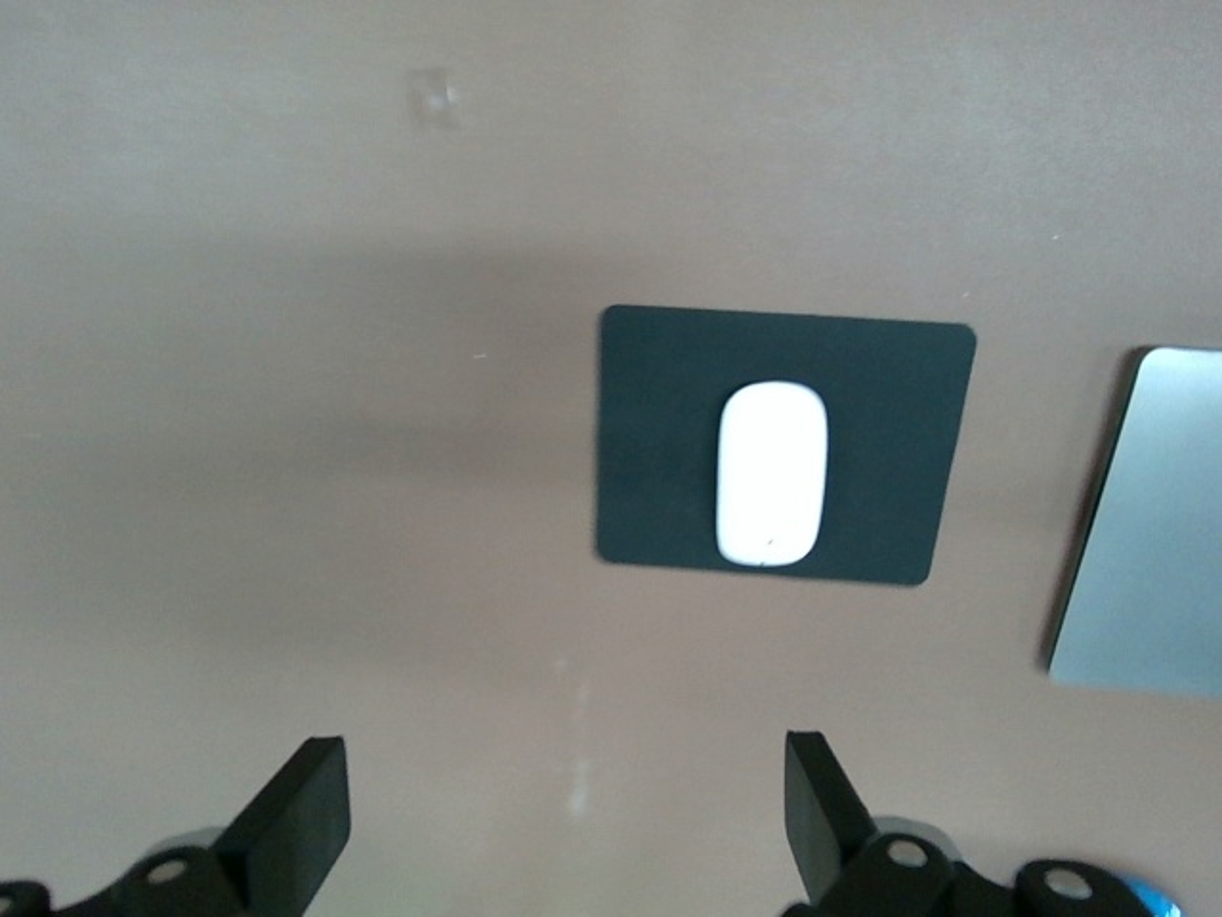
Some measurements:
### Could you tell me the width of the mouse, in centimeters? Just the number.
6.3

